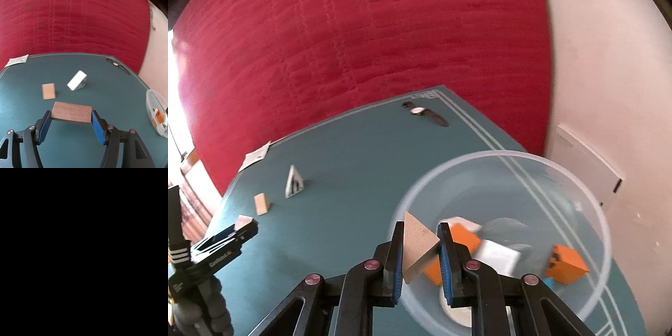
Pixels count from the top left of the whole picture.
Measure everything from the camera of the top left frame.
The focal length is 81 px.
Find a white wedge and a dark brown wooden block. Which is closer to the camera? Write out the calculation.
White wedge: at (77, 80), depth: about 22.6 cm
Dark brown wooden block: at (71, 113), depth: about 11.4 cm
Compare the depths: 11.4 < 22.6
Closer to the camera: dark brown wooden block
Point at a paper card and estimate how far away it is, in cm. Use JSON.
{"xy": [16, 61], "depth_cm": 35.7}
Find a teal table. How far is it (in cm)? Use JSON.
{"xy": [19, 116], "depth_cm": 15.3}
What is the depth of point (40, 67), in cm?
31.9
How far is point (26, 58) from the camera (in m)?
0.39
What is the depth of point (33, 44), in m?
0.41
